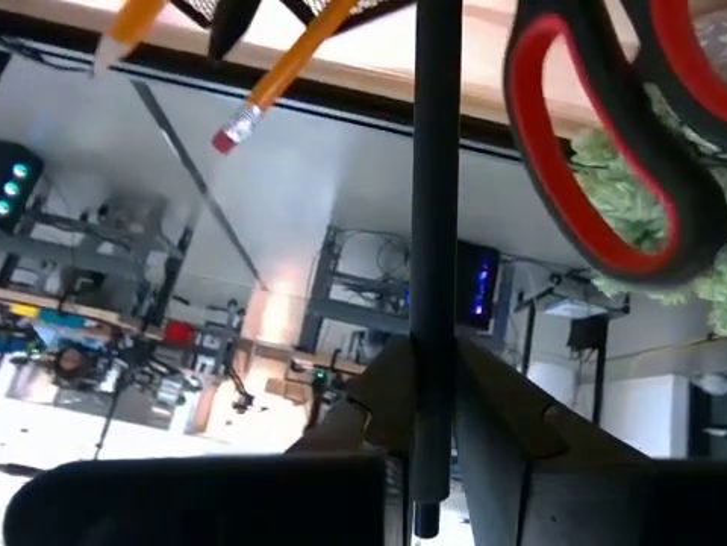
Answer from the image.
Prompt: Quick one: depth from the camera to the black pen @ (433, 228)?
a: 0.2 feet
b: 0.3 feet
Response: b: 0.3 feet

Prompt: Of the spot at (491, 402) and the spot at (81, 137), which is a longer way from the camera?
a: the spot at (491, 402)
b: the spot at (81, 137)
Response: b: the spot at (81, 137)

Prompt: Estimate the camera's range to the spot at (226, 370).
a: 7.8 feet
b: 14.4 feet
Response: b: 14.4 feet

